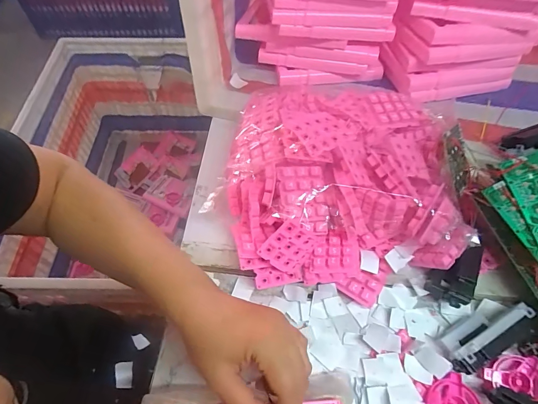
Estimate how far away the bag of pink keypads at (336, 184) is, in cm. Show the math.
Edge pixels: (230, 232), (475, 232)
Physical size ≈ 27.6 cm
Apparent size = 475 - 230 = 245 px
Focal length ≈ 330 px
Distance from the camera = focal length × physical size / apparent size = 330 × 27.6 / 245 = 37.2 cm
